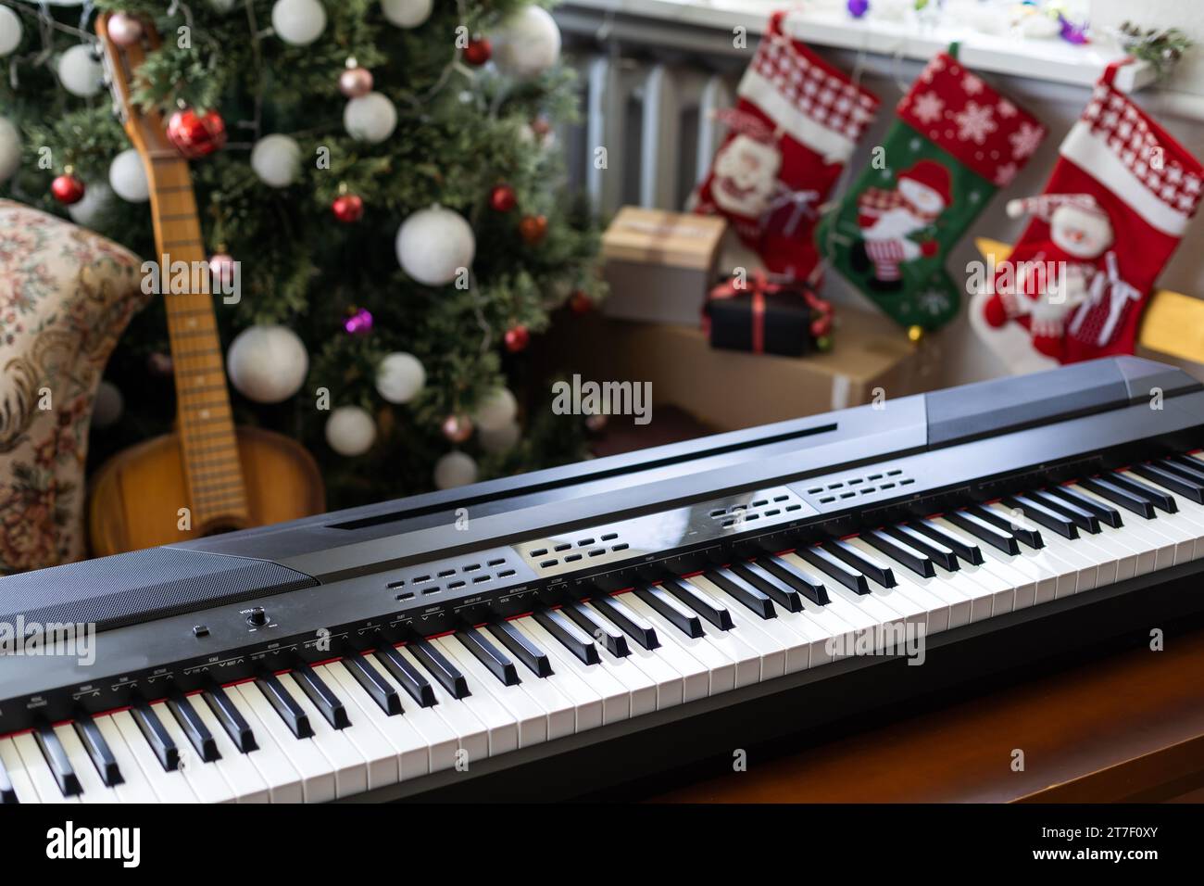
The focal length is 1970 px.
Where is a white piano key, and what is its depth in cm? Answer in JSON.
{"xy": [332, 745], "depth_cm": 182.4}
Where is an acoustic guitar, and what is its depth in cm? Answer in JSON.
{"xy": [204, 433], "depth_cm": 259.4}
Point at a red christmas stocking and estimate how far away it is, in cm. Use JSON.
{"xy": [783, 149], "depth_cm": 305.5}
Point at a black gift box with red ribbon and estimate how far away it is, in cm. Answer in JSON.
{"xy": [767, 317], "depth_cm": 289.5}
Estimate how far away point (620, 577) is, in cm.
198.9
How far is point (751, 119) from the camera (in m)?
3.06
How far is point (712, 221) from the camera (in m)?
3.08
